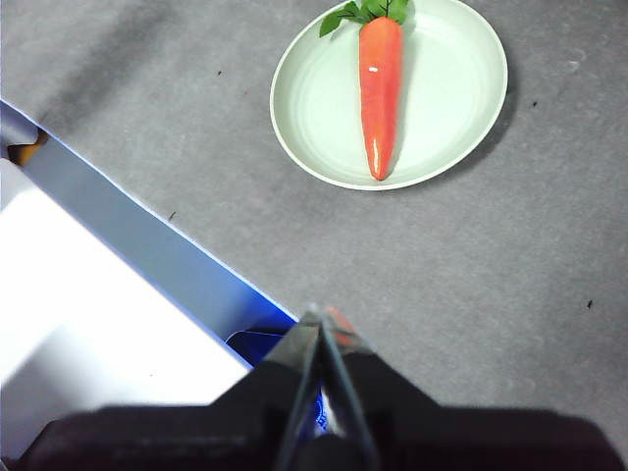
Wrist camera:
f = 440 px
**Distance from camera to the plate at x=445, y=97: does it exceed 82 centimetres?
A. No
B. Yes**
A

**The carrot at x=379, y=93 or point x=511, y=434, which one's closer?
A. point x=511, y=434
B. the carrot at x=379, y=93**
A

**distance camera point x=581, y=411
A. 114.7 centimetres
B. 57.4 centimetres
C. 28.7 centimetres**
C

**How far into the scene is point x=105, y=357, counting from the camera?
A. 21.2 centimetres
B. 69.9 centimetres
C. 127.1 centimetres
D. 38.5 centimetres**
D

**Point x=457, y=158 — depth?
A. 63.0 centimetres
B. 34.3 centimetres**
B

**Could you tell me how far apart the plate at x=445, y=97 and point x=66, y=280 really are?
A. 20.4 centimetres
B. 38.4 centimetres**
B

